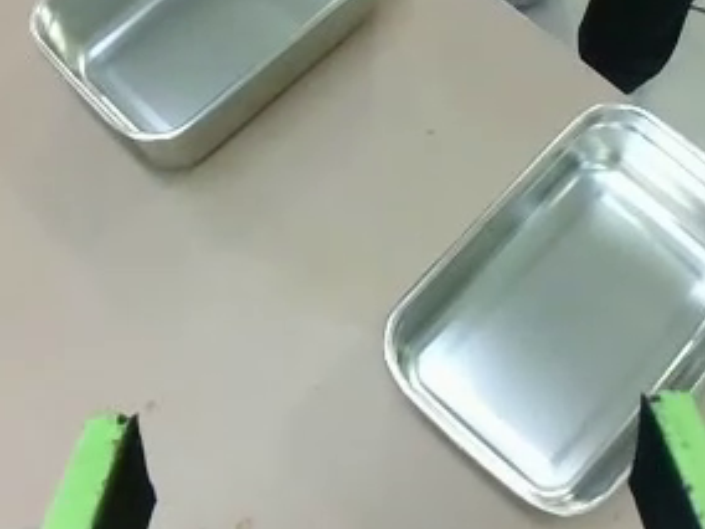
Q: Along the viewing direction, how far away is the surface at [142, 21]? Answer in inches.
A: 20.2
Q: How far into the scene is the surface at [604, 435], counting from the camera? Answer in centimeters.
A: 42.5
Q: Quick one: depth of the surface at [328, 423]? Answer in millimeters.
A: 438
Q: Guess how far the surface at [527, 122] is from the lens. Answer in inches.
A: 19.0
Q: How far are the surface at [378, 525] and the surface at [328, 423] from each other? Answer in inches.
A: 2.2
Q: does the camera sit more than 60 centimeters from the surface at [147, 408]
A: no
